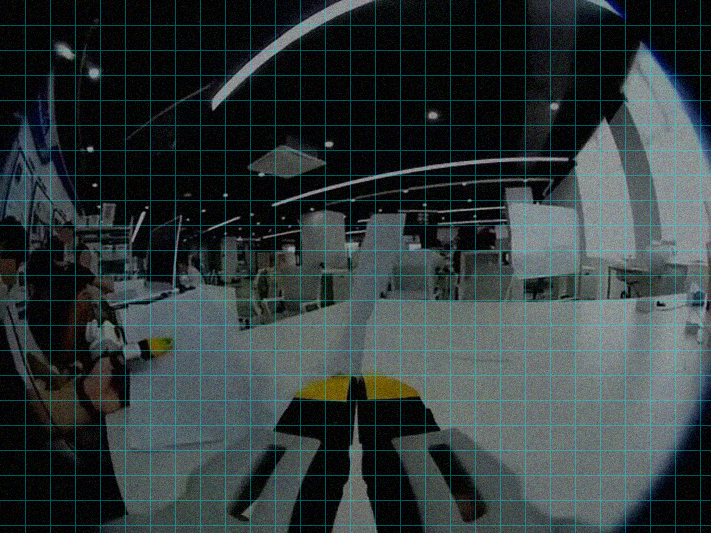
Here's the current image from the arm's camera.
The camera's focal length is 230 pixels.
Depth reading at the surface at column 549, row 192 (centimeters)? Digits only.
420.3
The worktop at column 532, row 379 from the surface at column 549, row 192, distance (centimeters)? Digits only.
644.6
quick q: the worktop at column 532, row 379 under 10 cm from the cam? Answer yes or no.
no
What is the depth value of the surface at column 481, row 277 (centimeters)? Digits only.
120.8
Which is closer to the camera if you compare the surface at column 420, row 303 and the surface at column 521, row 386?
surface at column 521, row 386
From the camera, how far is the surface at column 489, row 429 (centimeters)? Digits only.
20.6
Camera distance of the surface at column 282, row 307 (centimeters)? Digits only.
261.0
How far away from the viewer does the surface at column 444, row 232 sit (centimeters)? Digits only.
471.2
